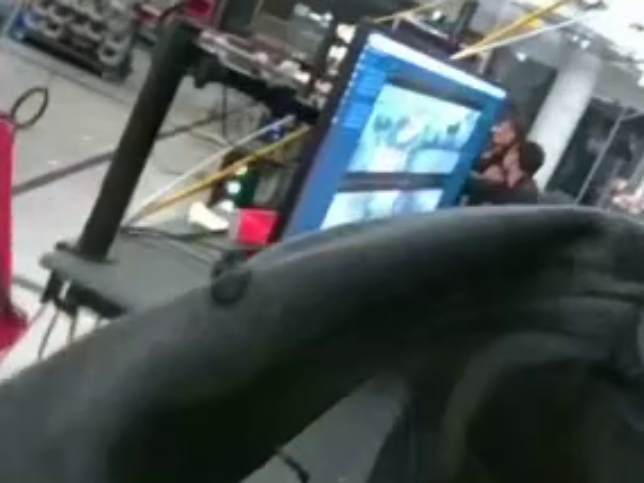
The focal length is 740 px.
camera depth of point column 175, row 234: 1.41 m.
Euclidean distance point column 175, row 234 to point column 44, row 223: 2.44 m.
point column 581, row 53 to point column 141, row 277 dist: 4.21 m.
